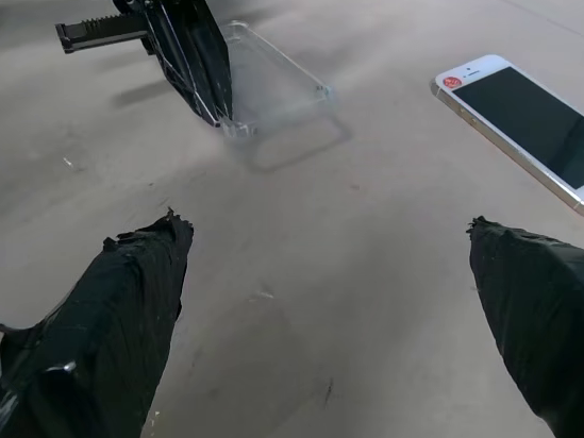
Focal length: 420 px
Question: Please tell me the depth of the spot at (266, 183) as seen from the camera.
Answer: 20.6 cm

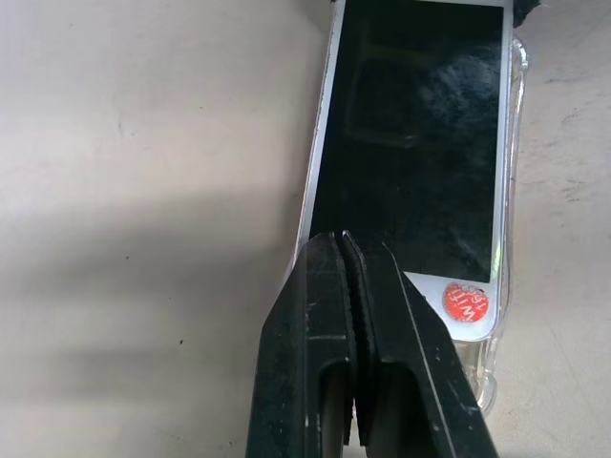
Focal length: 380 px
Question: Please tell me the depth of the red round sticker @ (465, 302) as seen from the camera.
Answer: 9.6 cm

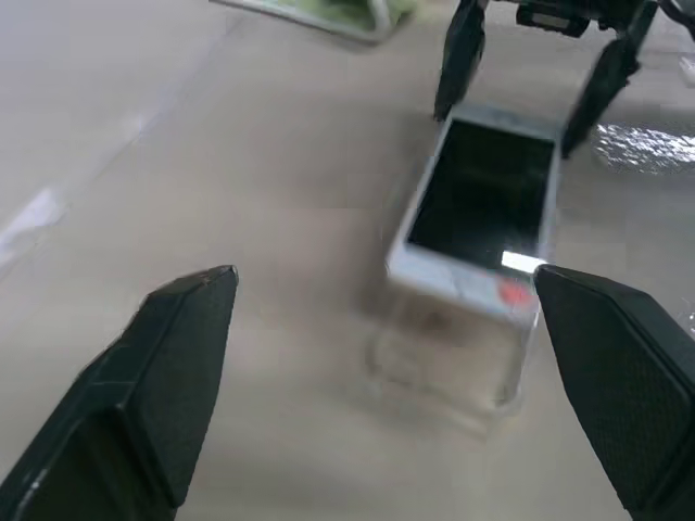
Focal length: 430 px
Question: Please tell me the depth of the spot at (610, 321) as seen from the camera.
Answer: 7.1 cm

